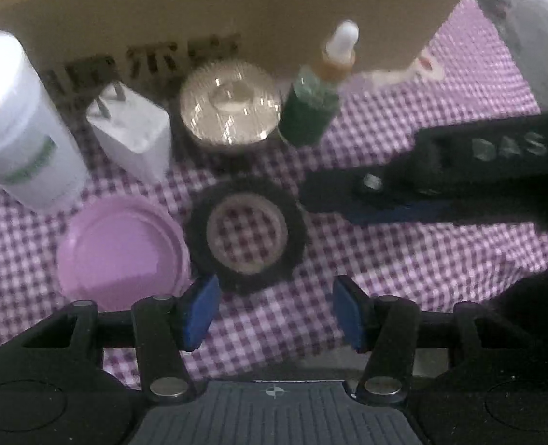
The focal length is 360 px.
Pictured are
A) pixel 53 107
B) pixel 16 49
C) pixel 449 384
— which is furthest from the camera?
pixel 53 107

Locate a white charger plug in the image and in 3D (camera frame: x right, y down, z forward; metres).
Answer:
(133, 133), at (-0.069, -0.043, 0.163)

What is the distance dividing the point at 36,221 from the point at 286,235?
0.15m

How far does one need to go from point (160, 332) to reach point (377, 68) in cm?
25.2

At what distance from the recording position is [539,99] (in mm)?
990

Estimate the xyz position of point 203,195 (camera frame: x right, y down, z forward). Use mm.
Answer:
(-40, -15, 199)

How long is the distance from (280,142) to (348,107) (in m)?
0.06

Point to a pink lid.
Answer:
(123,254)

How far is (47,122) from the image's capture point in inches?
5.12

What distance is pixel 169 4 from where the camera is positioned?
14.2cm

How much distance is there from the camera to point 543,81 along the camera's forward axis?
1.04m

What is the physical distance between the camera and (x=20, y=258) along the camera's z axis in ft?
0.57

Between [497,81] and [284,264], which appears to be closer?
[284,264]

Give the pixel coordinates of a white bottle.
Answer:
(4, 121)

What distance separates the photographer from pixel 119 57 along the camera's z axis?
6.54 inches

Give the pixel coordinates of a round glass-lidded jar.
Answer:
(230,104)

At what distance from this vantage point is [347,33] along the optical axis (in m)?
0.14

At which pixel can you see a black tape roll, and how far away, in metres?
[245,235], 0.205 metres

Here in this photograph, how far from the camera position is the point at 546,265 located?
23.7 centimetres

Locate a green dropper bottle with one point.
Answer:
(316, 97)

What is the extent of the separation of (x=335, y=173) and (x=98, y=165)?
5.63 inches

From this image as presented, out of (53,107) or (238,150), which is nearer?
(53,107)

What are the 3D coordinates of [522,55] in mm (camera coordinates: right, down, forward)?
(977, -632, 1046)
